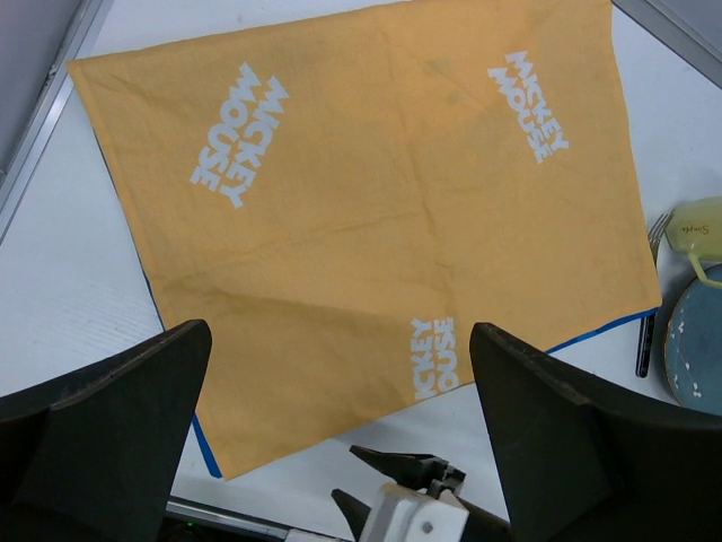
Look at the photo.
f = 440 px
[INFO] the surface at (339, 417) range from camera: 0.47 m
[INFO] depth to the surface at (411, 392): 0.49 m
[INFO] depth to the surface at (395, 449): 0.49 m
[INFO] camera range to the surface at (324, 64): 0.43 m
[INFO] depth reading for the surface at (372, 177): 0.46 m
